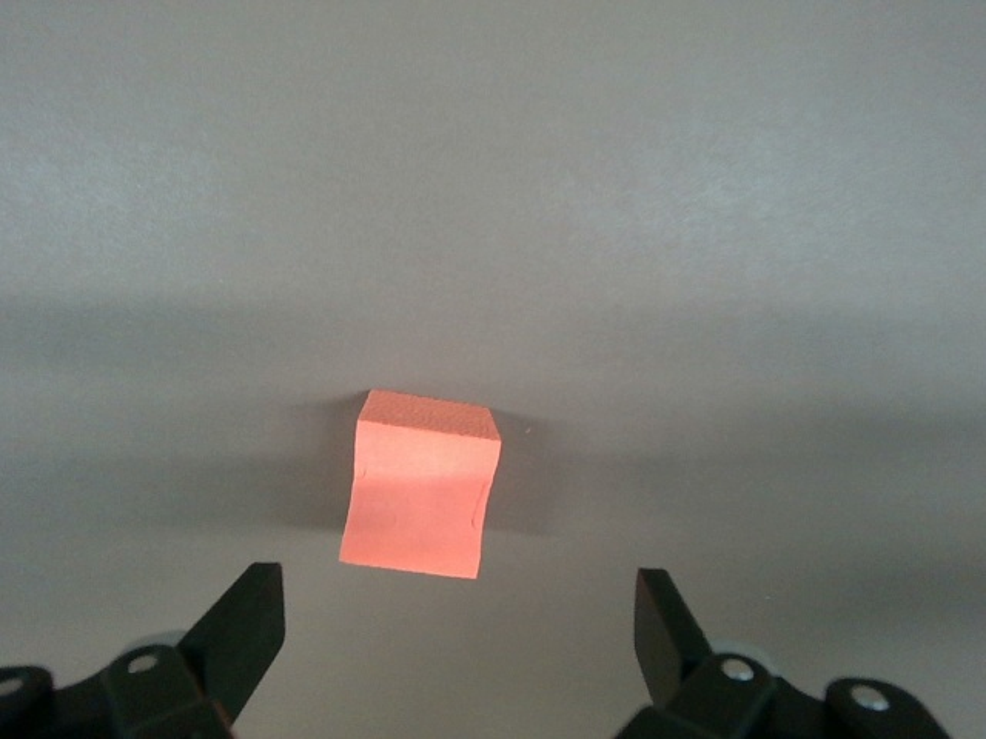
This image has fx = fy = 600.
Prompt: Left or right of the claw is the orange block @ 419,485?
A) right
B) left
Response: B) left

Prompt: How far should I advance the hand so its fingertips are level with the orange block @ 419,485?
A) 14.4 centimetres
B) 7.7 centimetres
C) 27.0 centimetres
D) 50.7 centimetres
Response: B) 7.7 centimetres

